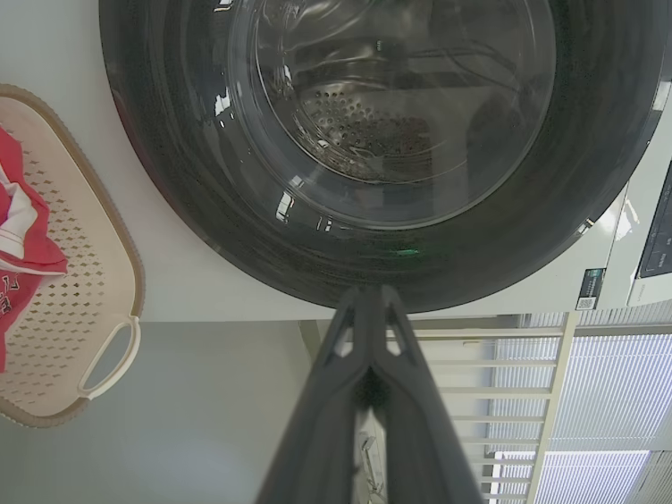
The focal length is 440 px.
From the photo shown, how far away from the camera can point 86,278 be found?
58.6cm

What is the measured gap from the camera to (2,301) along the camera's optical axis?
1.437 ft

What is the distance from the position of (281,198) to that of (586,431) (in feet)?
7.426

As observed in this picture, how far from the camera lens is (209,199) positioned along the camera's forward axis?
47.9 cm

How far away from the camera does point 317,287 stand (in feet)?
1.677

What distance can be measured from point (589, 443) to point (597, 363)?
2.139 feet

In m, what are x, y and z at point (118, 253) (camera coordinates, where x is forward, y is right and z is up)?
(0.574, -0.275, -0.003)

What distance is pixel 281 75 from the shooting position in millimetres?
472

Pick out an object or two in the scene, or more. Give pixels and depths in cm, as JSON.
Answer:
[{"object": "door", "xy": [600, 137], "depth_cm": 38.4}, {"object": "basket", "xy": [91, 181], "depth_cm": 52.0}]

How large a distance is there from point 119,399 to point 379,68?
2.208 ft

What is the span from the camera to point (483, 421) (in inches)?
81.78

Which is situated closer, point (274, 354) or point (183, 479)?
point (183, 479)

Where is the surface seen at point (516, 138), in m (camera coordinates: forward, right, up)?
(0.426, 0.184, 0.115)

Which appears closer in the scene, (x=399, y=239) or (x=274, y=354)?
(x=399, y=239)

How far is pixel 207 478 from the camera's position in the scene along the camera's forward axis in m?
1.016

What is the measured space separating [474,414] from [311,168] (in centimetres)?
196.9

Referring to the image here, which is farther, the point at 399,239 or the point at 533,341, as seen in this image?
the point at 533,341

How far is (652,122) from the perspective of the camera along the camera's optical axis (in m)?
0.360
